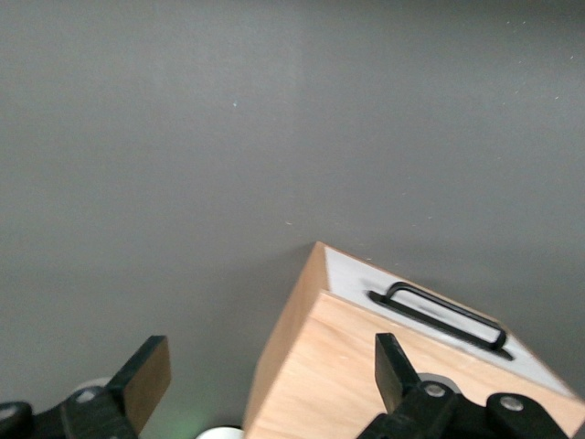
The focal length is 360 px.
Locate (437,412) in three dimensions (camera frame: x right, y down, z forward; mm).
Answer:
(39, 51, 95)

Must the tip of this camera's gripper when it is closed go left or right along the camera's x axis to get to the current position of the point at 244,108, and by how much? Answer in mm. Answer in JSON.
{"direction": "left", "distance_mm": 68}

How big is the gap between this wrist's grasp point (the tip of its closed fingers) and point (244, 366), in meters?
0.54

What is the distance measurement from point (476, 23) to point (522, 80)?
109mm

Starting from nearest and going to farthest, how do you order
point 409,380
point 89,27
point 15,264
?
1. point 409,380
2. point 89,27
3. point 15,264

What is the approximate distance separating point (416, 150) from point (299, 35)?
248 mm

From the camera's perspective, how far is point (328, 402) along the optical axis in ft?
1.37

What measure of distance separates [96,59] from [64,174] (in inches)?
7.55

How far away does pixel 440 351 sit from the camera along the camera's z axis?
0.40 m

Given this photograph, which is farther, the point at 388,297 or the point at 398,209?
the point at 398,209

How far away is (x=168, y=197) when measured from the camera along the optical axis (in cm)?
58.5

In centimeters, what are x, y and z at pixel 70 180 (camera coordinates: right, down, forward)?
(-37.4, -7.1, 58.6)

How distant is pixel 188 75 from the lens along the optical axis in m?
0.54

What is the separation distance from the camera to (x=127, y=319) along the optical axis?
2.102 feet

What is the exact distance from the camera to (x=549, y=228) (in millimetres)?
570

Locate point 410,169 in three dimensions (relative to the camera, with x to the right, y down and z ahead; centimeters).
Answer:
(18.3, -8.5, 55.9)

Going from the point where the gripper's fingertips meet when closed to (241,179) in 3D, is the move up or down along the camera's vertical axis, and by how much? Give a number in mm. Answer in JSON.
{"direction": "up", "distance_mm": 133}

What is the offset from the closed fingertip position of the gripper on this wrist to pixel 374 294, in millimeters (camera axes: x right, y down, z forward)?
(108, 27, 276)

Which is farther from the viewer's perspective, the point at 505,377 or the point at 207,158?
the point at 207,158

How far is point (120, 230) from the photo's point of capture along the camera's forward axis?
0.60m

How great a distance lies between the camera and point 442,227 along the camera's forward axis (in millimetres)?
577

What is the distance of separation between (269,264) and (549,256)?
0.47 m

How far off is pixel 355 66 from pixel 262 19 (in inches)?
6.00

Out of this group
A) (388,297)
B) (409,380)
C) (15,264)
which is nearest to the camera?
(409,380)

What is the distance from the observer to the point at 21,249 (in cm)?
61.7

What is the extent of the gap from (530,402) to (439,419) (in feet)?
0.09
